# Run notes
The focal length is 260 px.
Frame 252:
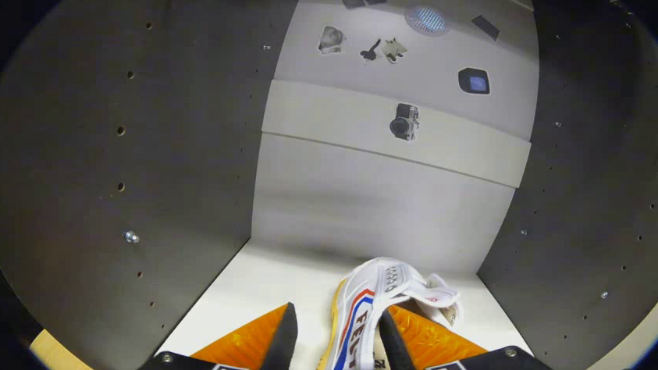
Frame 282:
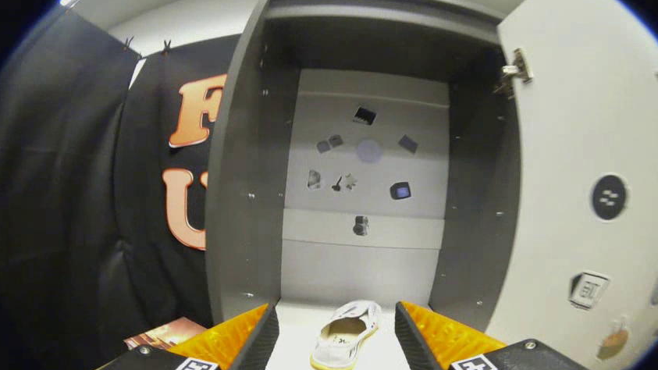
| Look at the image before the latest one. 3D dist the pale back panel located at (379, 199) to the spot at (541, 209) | 20 centimetres. |
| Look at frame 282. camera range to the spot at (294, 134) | 53 centimetres. |
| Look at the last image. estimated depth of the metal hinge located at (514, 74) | 24 centimetres. |
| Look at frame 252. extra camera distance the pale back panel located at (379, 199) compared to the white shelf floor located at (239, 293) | 8 centimetres. |
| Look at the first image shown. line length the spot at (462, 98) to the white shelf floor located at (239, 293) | 34 centimetres. |
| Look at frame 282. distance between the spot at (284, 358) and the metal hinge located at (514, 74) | 55 centimetres. |
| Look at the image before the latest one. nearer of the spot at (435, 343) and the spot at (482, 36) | The spot at (435, 343). |
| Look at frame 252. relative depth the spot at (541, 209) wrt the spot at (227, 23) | 7 centimetres. |
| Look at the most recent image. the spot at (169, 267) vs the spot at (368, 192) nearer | The spot at (368, 192). |
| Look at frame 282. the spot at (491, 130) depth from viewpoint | 33 centimetres. |
